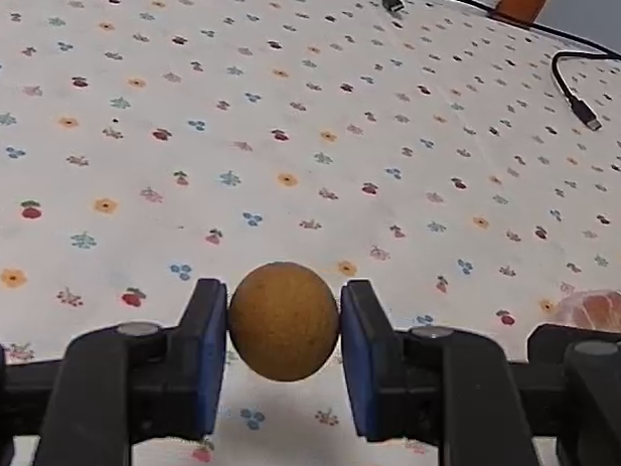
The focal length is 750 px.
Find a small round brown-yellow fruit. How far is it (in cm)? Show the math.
Position in the image: (281, 313)
Edges: (283, 262), (283, 380)
Apparent size = 380 - 262 = 118 px
Real size ≈ 2.5 cm
Distance from the camera = focal length · real size / apparent size = 750 · 2.5 / 118 = 15.9 cm
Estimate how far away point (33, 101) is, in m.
0.278
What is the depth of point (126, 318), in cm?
21.0
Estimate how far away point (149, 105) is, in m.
0.306
